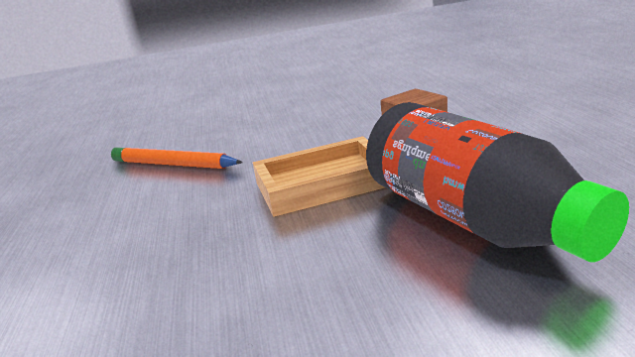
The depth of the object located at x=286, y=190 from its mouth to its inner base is 9 mm.
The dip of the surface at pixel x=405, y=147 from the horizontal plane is 56°.
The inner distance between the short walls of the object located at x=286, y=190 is 65 mm.
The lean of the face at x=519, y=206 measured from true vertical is 16°.
